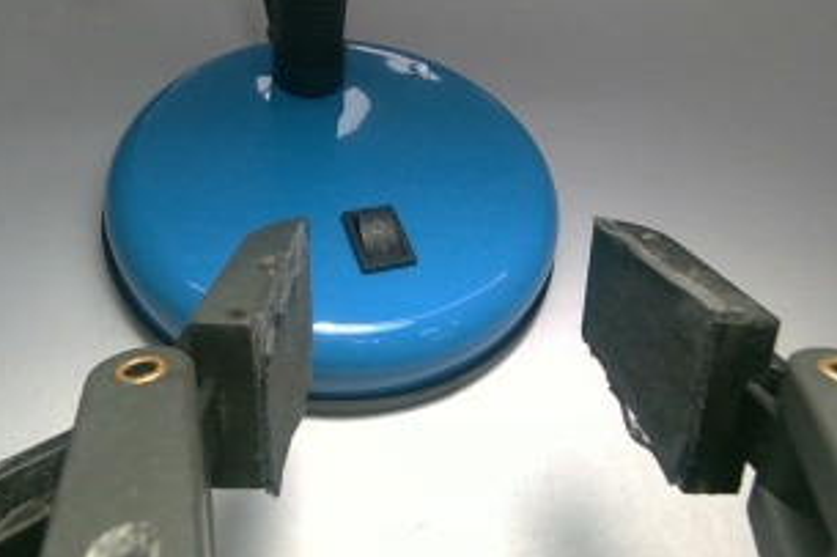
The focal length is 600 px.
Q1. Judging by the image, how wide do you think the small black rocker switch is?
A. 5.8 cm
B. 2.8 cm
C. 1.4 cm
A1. C

